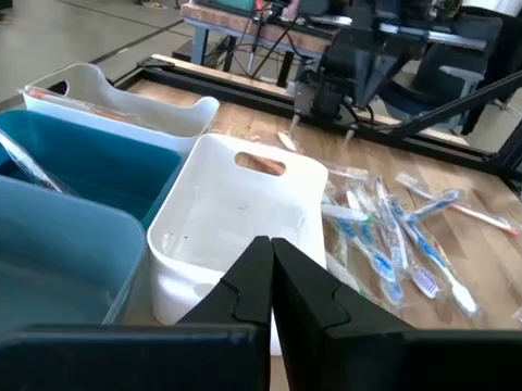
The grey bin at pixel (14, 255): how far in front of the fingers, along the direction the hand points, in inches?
6.0
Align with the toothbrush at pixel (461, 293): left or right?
right
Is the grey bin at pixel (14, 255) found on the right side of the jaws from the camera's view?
nope
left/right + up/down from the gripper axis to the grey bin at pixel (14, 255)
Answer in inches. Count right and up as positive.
(-7.5, -3.3)
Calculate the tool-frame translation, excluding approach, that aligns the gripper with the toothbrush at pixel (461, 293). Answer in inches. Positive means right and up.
(8.7, -6.4)
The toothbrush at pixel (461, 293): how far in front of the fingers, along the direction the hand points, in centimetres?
21.2
